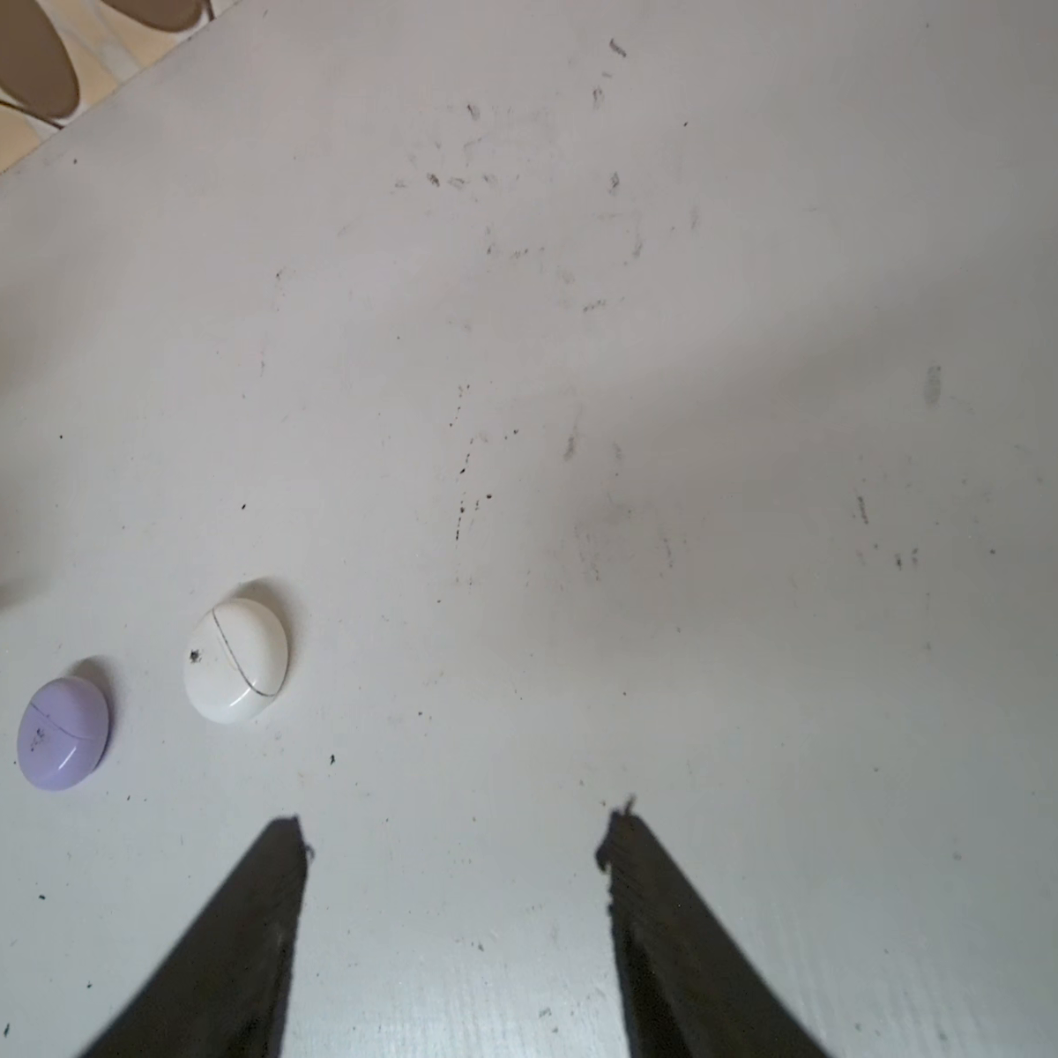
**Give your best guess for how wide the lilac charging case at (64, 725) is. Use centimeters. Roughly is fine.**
4

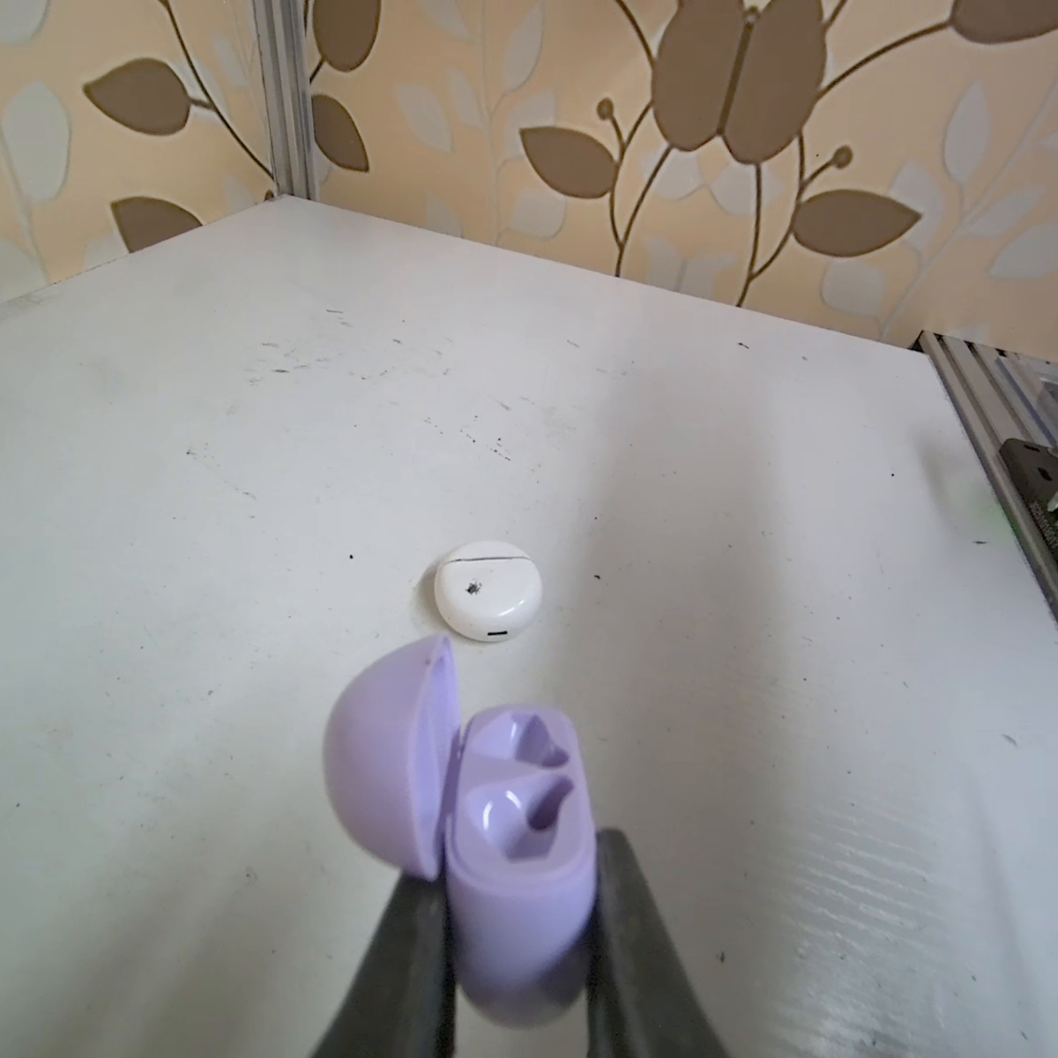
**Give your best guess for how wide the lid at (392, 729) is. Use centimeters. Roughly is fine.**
2

